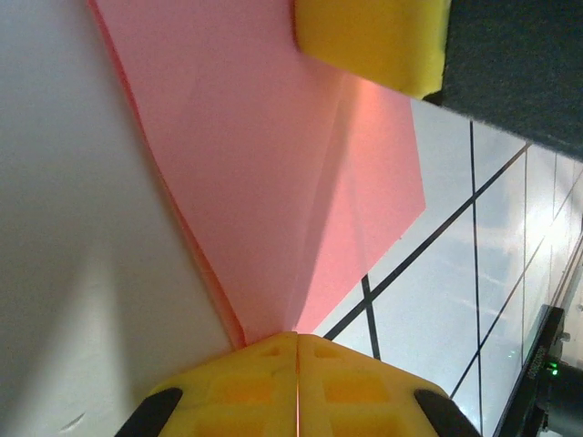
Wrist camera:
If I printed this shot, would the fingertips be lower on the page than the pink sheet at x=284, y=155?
yes
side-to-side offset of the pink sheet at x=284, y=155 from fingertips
left by 3 mm
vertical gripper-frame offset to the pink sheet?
up by 47 mm
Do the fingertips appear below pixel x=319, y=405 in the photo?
no
